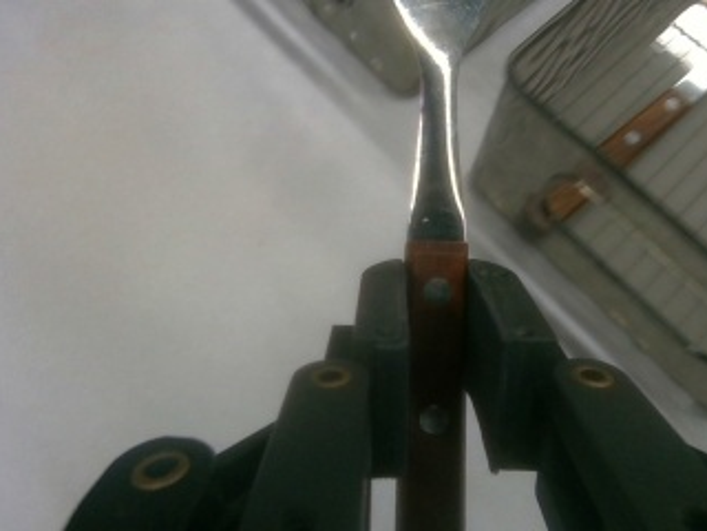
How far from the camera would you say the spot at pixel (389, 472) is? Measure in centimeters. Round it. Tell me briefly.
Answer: About 7 centimetres.
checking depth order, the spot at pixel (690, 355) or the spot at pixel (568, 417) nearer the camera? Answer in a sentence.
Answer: It looks like the spot at pixel (568, 417) is nearer.
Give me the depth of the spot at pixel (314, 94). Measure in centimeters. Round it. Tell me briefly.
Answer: 23 centimetres or so.
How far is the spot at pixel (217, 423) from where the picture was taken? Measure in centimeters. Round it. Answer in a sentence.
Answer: I'd say 19 centimetres.
